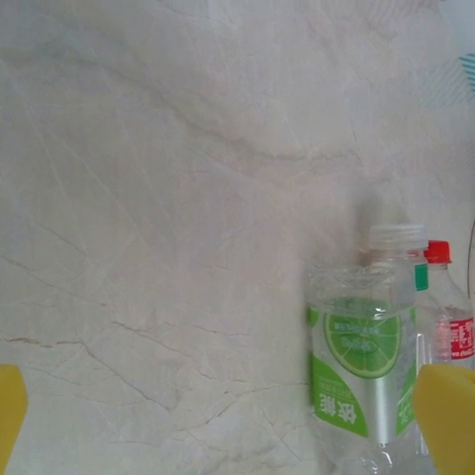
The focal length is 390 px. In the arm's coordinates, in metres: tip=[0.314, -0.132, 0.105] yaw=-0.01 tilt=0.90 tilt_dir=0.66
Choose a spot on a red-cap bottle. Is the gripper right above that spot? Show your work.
Red-cap bottle: pixel (444, 317)
Going straight down, the gripper lands at: (65, 337)
Gap right in the picture: about 0.275 m
Gap up in the picture: about -0.016 m, ignoring height (the point only appears above the landing spot because of the viewpoint)
Picture right, in the arm's axes = (cos(yaw), sin(yaw)) = (cos(-0.01), sin(-0.01)) = (1.000, -0.010)
Picture up, in the arm's axes = (-sin(yaw), cos(yaw)) = (0.010, 1.000)
Move = gap right * picture right + gap up * picture up = 0.275 * (1.000, -0.010) + (-0.016) * (0.010, 1.000) = (0.275, -0.019) m
Goal = tip + move = (0.314, -0.132) + (0.275, -0.019) = (0.589, -0.151) m
Distance to move = sqrt(0.275^2 + (-0.019)^2) = 0.276 m
Lined up (within 0.02 m)? 0.276 >= 0.02, so no
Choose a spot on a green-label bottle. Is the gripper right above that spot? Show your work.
Green-label bottle: pixel (365, 367)
Going straight down, the gripper lands at: (65, 337)
Gap right in the picture: about 0.154 m
Gap up in the picture: about -0.033 m
Picture right, in the arm's axes = (cos(yaw), sin(yaw)) = (cos(-0.01), sin(-0.01)) = (1.000, -0.010)
Picture up, in the arm's axes = (-sin(yaw), cos(yaw)) = (0.010, 1.000)
Move = gap right * picture right + gap up * picture up = 0.154 * (1.000, -0.010) + (-0.033) * (0.010, 1.000) = (0.154, -0.035) m
Goal = tip + move = (0.314, -0.132) + (0.154, -0.035) = (0.468, -0.167) m
Distance to move = sqrt(0.154^2 + (-0.035)^2) = 0.158 m
Lined up (within 0.02 m)? 0.158 >= 0.02, so no
